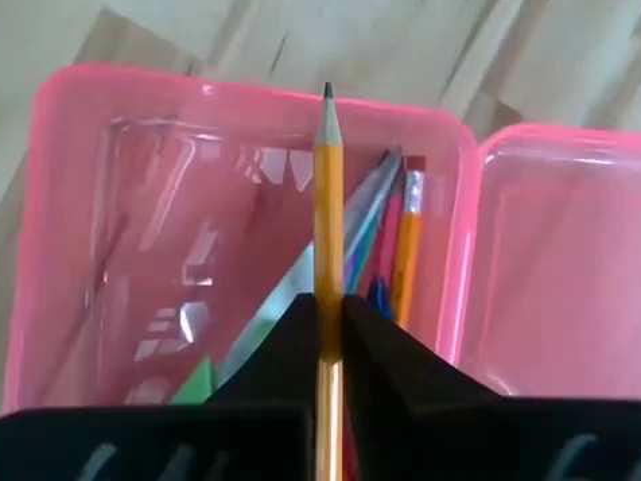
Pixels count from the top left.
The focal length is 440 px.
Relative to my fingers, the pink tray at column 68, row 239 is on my left.
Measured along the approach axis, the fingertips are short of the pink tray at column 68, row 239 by 2 inches.
